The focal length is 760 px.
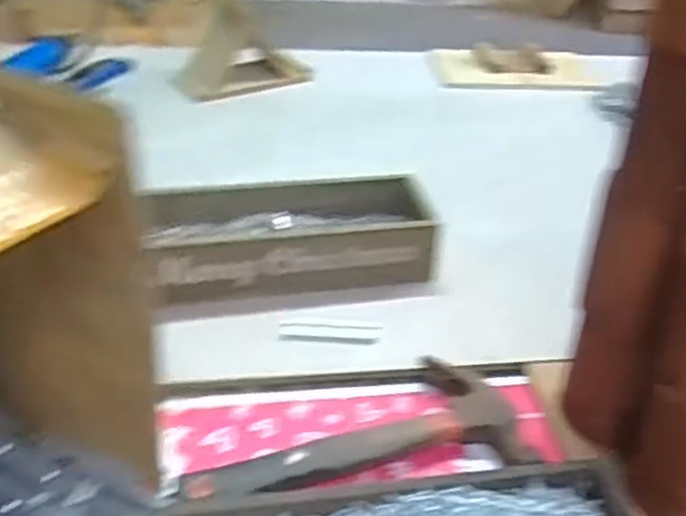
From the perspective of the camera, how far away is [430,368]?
615mm

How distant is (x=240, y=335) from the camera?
0.649m

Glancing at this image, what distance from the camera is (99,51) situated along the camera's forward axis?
114.3 cm

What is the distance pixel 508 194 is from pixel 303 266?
305 mm

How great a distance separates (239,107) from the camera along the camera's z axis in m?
1.069

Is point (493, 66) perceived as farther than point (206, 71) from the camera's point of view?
Yes

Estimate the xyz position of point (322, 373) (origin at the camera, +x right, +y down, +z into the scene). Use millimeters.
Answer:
(-17, 96, 635)

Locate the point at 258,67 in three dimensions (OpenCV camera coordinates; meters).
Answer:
(-0.123, -0.281, 1.145)

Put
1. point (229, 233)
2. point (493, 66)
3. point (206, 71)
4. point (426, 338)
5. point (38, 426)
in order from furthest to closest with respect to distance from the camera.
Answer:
point (493, 66) → point (206, 71) → point (229, 233) → point (426, 338) → point (38, 426)

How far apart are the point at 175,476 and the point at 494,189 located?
0.523 meters

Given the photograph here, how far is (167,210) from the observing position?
72.7 centimetres

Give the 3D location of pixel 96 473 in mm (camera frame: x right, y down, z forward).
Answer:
(-160, 140, 503)

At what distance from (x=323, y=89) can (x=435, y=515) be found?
79.1 centimetres

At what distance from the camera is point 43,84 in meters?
0.372

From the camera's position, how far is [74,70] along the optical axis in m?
1.111

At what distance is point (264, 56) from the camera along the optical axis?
1.170 m

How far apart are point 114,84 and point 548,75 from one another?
2.166ft

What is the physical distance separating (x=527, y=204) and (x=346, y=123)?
0.309 metres

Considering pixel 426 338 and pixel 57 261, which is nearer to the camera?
pixel 57 261

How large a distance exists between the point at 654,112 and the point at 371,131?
60.1cm

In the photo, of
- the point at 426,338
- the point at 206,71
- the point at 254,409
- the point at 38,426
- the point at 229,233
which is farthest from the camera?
the point at 206,71

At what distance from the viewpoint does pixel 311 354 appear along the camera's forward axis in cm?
64.7

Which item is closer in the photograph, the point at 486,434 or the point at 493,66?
the point at 486,434
